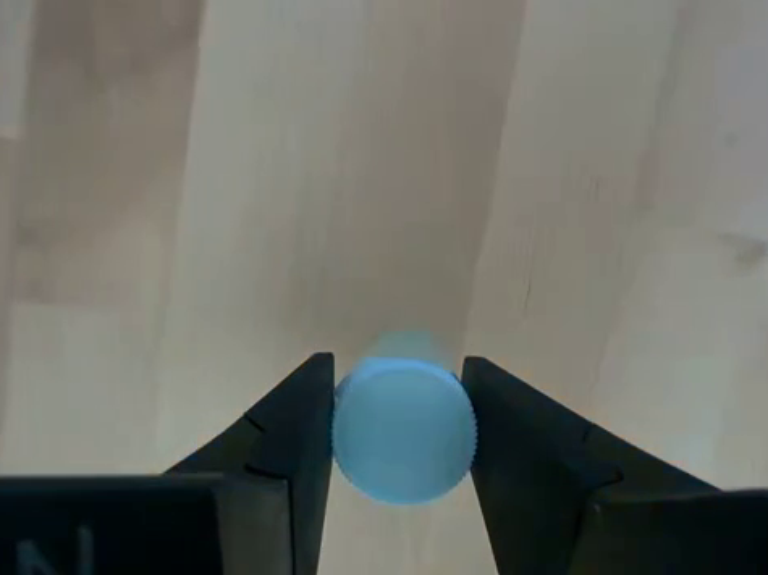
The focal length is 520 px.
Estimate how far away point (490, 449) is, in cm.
8.5
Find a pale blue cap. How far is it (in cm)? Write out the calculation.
Position in the image: (405, 432)
Edges: (401, 503), (407, 360)
Apparent size = sqrt((407 - 401)^2 + (503 - 360)^2) = 143 px
Physical size: about 2.6 cm
Depth = focal length * physical size / apparent size = 520 * 2.6 / 143 = 9.5 cm
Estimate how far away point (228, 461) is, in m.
0.063
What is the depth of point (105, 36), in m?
0.150
